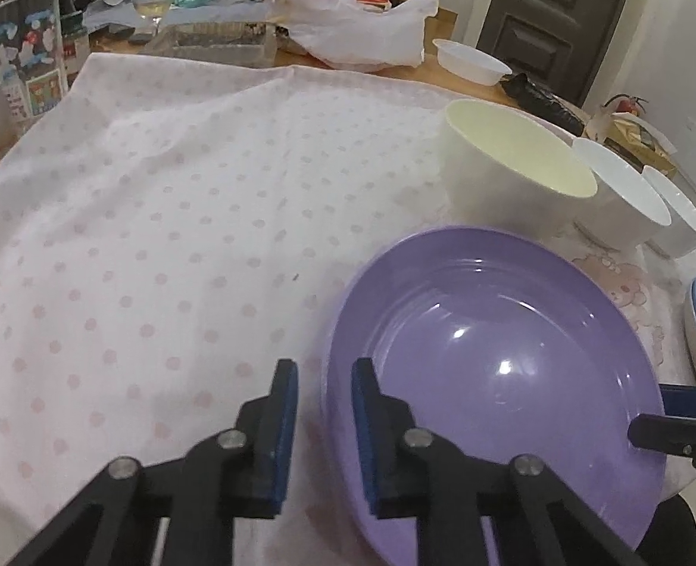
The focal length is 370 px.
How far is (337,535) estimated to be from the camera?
11.2 centimetres

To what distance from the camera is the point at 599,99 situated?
1.642 m

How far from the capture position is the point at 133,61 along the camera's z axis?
25.4cm

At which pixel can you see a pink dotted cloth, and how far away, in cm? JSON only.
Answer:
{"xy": [136, 241], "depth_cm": 17.7}

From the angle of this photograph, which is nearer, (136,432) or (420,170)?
(136,432)

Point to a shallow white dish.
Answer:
(472, 62)

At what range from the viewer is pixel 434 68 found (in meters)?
0.494

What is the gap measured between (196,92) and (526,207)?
0.301m

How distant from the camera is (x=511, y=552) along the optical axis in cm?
5.4

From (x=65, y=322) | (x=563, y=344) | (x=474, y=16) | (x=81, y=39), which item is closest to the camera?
(x=65, y=322)

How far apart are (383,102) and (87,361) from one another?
35.5 centimetres

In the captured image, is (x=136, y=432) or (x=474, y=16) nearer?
(x=136, y=432)

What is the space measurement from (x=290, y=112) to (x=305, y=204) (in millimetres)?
128

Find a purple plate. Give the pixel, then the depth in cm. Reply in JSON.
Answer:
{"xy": [493, 366], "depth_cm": 17.3}

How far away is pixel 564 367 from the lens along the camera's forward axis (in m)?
0.179

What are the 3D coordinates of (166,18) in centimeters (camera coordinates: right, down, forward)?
(-22.5, -33.7, 33.0)

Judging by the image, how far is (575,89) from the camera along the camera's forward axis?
176.8 centimetres

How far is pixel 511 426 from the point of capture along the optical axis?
0.154 m

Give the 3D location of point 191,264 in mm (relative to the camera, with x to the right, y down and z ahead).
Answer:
(-81, -9, 177)
